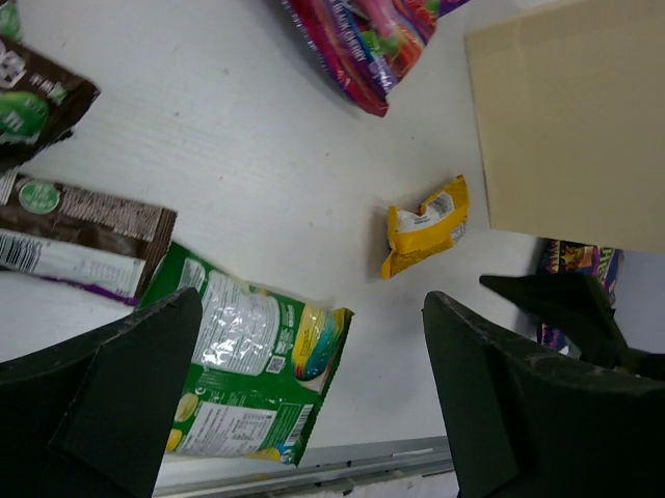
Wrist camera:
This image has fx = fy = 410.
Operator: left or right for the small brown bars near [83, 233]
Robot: Left
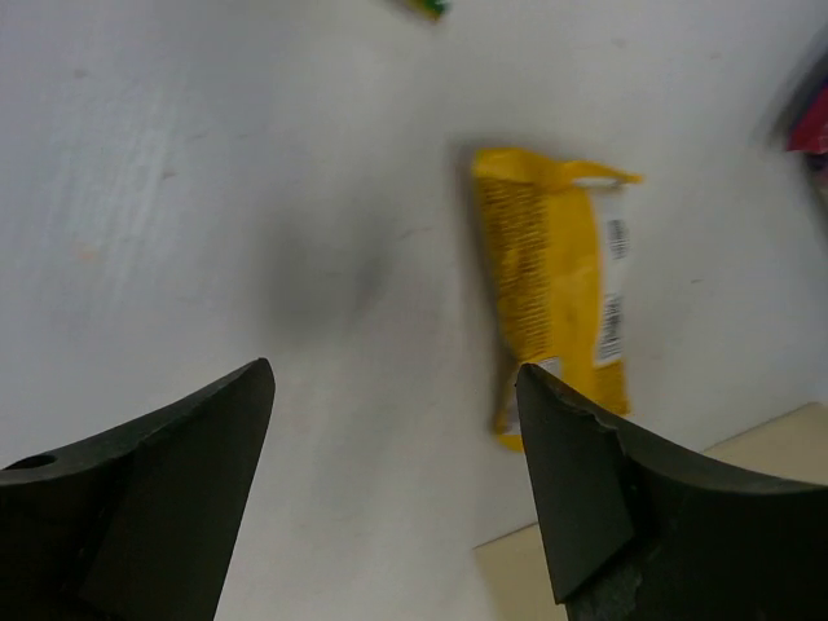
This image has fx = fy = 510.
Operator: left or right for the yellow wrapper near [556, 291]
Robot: Right
